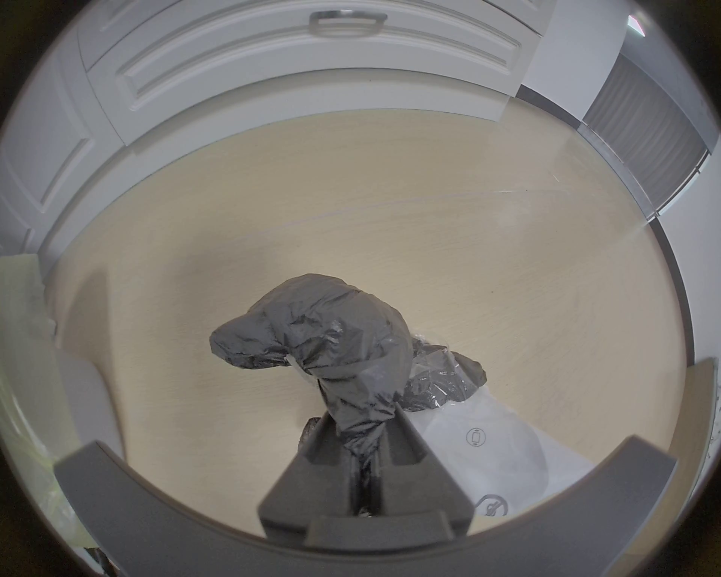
depth from camera for the spot at pixel <241, 222>
[centimeters] Number only. 17.5
Has the spot at pixel <487, 275> got more than 40 centimeters of space between it and the camera? Yes or no? No.
Give me the depth of the spot at pixel <404, 276>. [centimeters] Number only. 16.0
